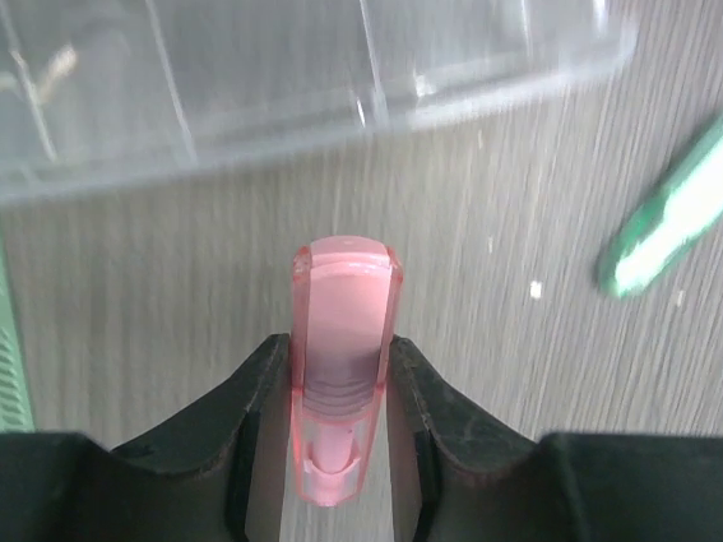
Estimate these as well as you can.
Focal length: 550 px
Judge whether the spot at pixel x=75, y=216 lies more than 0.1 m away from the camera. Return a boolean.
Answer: true
